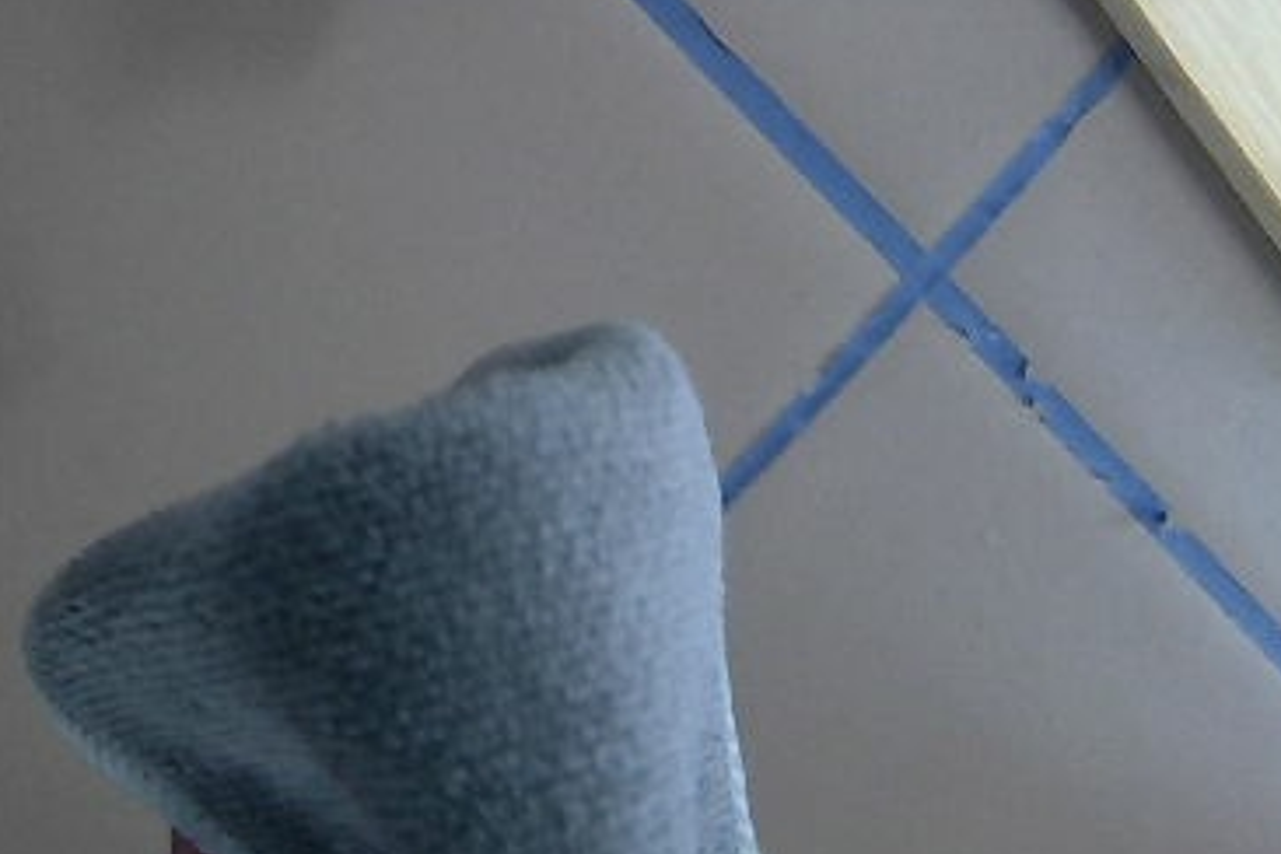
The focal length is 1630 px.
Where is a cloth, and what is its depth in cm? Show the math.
Position in the image: (236, 659)
Opposite edges: (163, 809), (728, 707)
Size in pixels = sqrt((728 - 163)^2 + (809 - 707)^2) = 574 px
Actual size: about 6.3 cm
Distance from the camera = focal length * actual size / size in pixels = 1630 * 6.3 / 574 = 17.9 cm
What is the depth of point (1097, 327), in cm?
48.1
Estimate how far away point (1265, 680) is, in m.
0.538
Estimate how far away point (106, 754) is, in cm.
19.0
